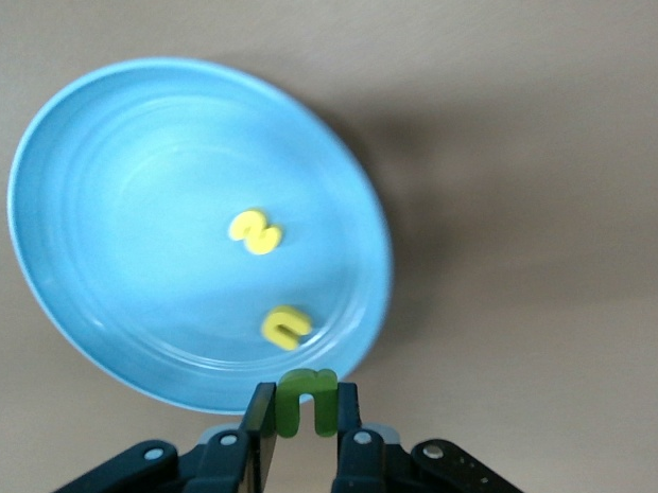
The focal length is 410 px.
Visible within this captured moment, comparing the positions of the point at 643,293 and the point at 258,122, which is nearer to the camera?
the point at 258,122

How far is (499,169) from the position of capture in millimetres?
198

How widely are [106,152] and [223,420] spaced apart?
19.1cm

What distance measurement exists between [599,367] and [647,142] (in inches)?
5.10

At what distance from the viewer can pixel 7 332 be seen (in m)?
0.28

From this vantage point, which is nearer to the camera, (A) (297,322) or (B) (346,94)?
(B) (346,94)

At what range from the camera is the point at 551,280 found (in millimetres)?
218

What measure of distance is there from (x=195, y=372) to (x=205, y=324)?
1.30 inches

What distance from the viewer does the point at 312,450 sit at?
28.9 cm

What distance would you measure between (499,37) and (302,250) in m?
0.14

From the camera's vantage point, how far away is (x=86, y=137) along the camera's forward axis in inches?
8.00

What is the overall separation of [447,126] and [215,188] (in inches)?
4.69

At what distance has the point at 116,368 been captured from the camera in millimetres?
247

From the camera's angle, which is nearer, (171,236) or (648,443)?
(171,236)

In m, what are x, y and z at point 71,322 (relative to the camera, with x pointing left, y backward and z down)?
(0.150, -0.238, 0.045)

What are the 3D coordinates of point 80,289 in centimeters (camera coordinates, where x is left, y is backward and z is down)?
(14.5, -23.8, 2.5)

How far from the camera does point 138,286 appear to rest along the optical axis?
243 mm

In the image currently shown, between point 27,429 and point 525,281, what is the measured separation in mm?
374

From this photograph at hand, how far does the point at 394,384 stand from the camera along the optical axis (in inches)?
10.17

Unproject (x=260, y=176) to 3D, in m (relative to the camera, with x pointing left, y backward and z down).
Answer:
(0.034, -0.208, -0.035)

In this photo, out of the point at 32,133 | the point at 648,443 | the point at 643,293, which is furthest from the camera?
the point at 648,443

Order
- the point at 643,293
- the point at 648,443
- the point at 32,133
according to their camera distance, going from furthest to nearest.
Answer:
1. the point at 648,443
2. the point at 643,293
3. the point at 32,133

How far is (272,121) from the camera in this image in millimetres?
189
